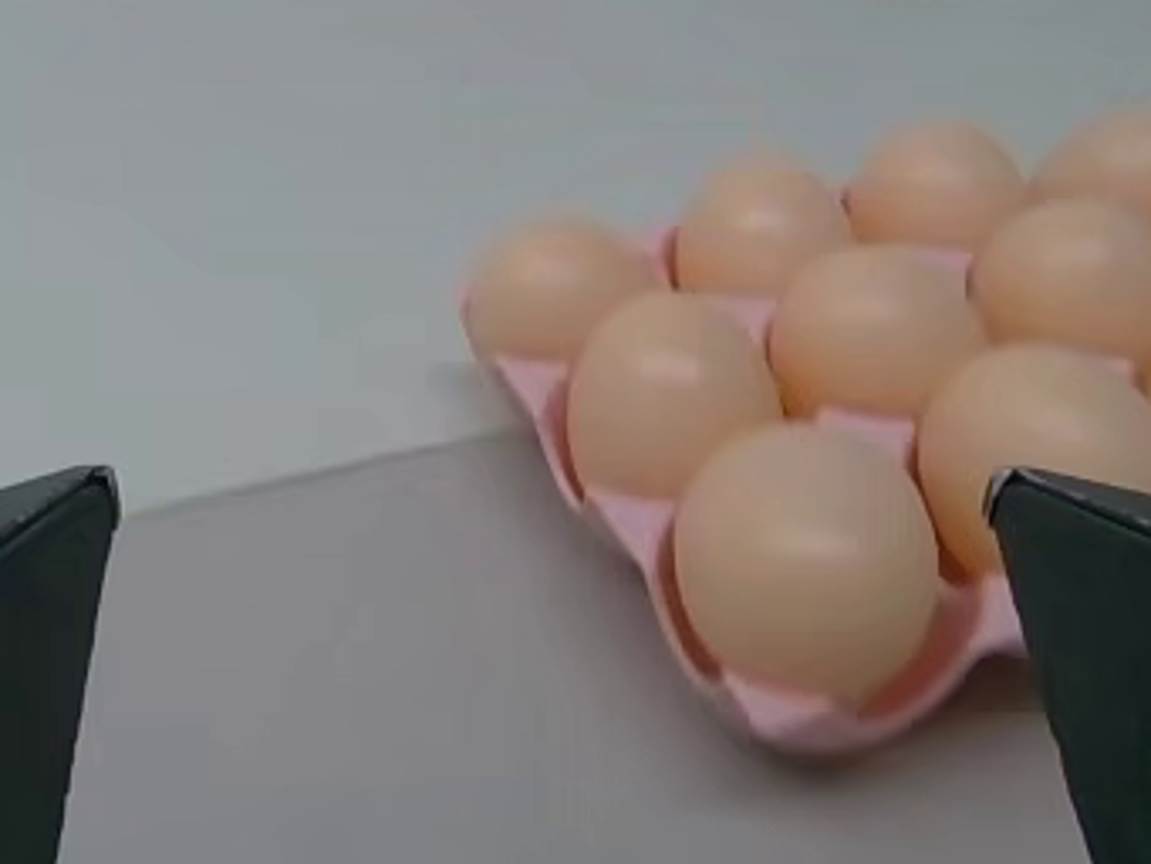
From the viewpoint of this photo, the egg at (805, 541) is 20.5 cm away.
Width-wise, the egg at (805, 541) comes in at 4.1 cm.
